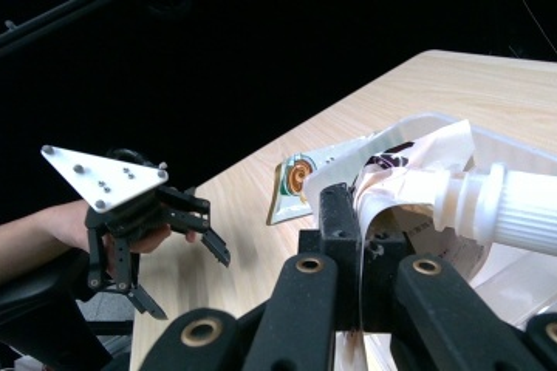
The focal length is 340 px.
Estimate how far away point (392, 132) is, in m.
0.286
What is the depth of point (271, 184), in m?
0.481
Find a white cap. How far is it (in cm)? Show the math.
Pixel: (514, 209)
Edge pixels: (500, 241), (514, 172)
Apparent size = √((514 − 500)² + (241 − 172)²) = 70 px
Real size ≈ 1.8 cm
Depth = focal length × real size / apparent size = 340 × 1.8 / 70 = 8.7 cm
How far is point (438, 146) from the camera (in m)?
0.105
